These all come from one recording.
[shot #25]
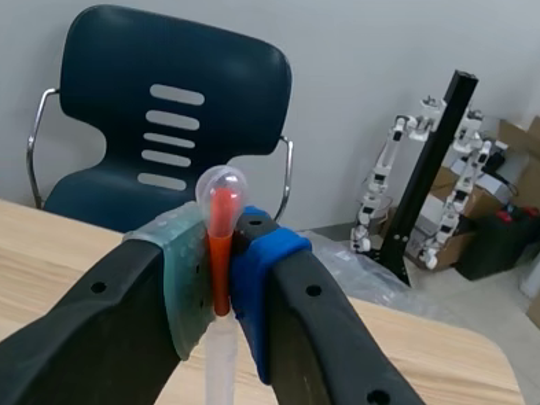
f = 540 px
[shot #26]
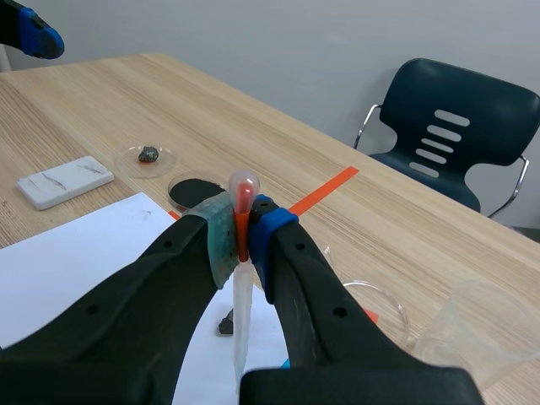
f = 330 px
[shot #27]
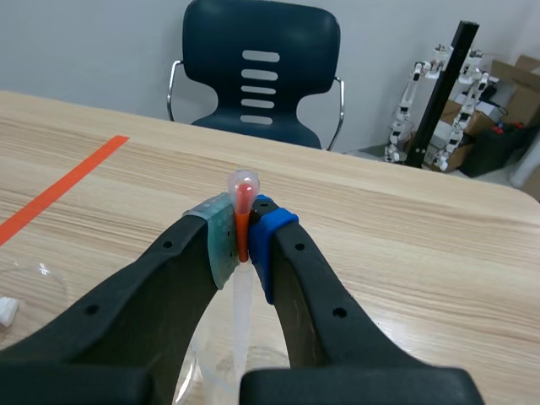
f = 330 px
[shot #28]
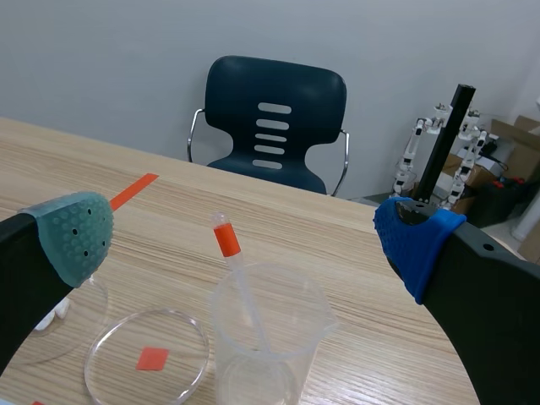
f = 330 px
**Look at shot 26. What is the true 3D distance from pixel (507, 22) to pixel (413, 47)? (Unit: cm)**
approx. 28 centimetres

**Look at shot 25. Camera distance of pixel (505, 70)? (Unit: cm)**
approx. 193 centimetres

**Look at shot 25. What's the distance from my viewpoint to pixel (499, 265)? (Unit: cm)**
approx. 212 centimetres

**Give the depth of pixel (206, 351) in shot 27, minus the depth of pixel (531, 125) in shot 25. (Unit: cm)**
-199 centimetres

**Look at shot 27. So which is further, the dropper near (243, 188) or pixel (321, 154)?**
pixel (321, 154)

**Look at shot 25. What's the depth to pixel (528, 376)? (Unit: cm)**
approx. 168 centimetres

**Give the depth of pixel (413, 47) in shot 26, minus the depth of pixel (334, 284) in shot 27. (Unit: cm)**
102 centimetres

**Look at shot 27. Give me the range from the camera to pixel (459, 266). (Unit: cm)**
approx. 31 centimetres

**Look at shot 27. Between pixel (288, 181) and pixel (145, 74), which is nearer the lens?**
pixel (288, 181)

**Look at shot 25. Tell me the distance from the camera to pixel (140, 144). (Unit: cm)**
approx. 117 centimetres

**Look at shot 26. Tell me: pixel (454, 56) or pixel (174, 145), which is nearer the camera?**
pixel (174, 145)

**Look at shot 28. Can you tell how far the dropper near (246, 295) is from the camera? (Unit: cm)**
approx. 22 centimetres

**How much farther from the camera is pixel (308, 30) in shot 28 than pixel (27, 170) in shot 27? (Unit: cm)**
81 centimetres

